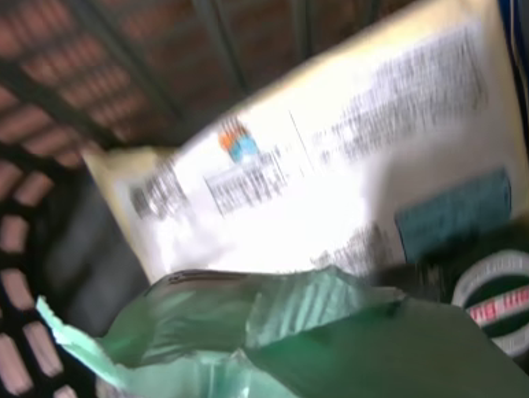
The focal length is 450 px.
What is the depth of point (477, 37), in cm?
18.5
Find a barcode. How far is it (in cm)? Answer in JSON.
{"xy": [252, 183], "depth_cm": 19.9}
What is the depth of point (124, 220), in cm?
20.6
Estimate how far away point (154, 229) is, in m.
0.203
